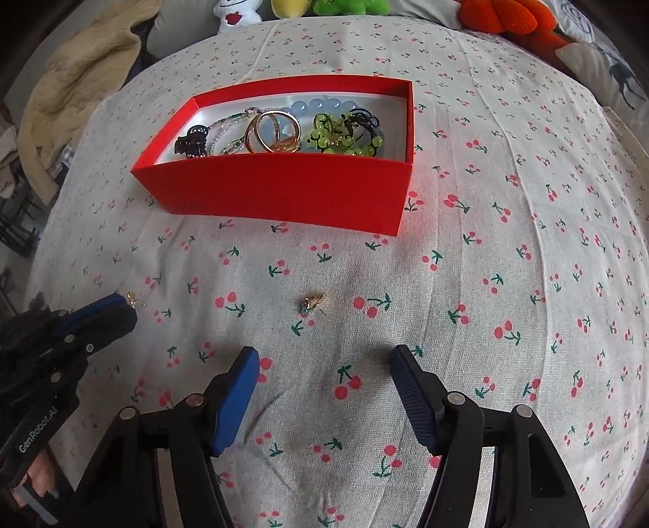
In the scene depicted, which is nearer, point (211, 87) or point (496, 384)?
point (496, 384)

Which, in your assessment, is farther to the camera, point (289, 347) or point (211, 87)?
point (211, 87)

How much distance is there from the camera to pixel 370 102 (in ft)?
0.416

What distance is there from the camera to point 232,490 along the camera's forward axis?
0.092 metres

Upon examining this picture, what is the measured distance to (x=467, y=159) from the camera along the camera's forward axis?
151 millimetres

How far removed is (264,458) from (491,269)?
6.25 inches

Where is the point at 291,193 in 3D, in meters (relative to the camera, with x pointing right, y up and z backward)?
(-0.018, 0.047, -0.122)

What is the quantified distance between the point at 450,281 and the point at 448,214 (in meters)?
0.045

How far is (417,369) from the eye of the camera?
0.290ft

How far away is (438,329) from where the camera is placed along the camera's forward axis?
11.5 centimetres

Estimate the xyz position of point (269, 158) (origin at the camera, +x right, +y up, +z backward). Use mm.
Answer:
(-26, 57, -100)

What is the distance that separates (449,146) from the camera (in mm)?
158

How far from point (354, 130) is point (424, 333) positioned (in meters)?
0.111

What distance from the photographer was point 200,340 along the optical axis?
5.12 inches

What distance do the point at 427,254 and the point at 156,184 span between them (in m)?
0.179

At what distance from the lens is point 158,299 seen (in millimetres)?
143

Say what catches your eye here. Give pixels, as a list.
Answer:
- beige blanket (77, 77)
- green bead bracelet (336, 135)

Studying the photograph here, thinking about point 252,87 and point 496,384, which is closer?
point 496,384
